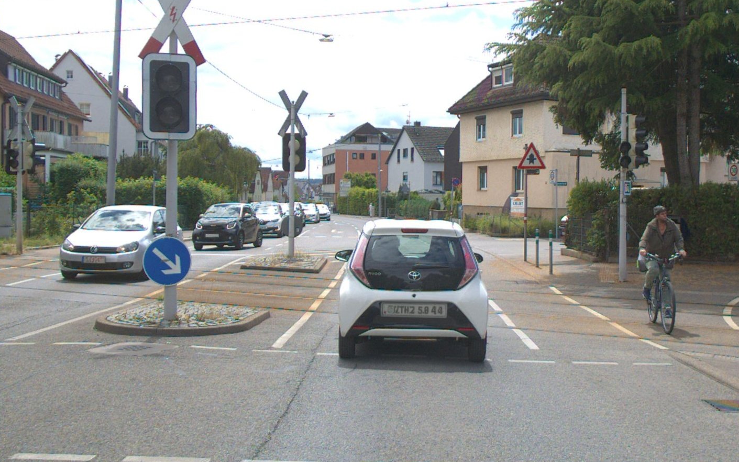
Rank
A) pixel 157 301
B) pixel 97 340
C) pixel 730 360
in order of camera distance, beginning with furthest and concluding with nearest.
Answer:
pixel 157 301 → pixel 97 340 → pixel 730 360

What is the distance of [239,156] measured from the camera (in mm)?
66166

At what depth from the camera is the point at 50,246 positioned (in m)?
27.7

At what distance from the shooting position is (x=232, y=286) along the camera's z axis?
17.1 metres

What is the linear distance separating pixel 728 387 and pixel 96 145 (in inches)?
2273

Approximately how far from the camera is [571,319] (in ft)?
41.9

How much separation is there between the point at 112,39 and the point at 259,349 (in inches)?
1069

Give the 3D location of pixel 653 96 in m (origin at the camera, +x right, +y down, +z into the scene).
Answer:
(7.66, -3.46, 22.34)

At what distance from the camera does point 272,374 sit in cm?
803

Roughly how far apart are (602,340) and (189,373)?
5.44m

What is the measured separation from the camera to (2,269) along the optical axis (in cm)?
2029

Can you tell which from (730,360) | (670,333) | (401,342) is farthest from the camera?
(670,333)

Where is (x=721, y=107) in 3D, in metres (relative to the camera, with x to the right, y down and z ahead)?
(10.32, -3.43, 24.18)

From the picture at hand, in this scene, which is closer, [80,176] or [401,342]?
[401,342]

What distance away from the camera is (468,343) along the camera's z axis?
8952mm

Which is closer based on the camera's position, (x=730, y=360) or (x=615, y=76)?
(x=730, y=360)

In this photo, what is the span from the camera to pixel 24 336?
10.2 meters

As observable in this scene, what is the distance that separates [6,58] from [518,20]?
1502 inches

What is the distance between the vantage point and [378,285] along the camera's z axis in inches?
333

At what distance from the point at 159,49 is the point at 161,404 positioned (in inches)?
203

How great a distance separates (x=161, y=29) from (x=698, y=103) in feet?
49.7

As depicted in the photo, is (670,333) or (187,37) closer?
(187,37)

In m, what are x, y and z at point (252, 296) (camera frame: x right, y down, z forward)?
(-2.07, 1.12, 15.23)
